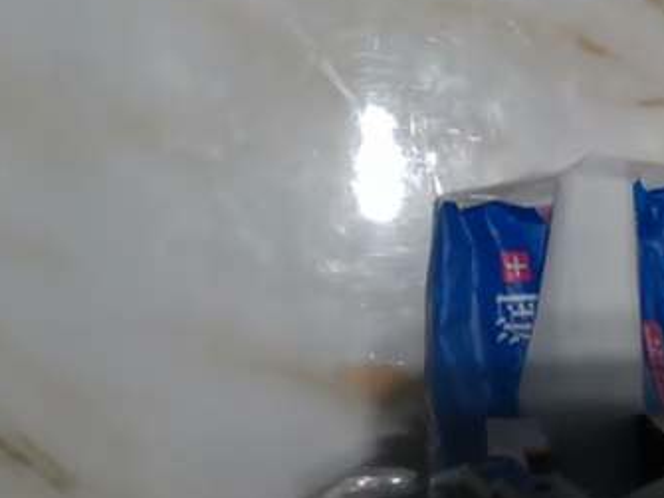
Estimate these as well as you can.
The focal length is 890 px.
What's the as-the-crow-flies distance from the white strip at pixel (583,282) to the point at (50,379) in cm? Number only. 15.0
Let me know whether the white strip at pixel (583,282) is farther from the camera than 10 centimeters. yes
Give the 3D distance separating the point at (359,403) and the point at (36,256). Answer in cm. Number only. 9.9
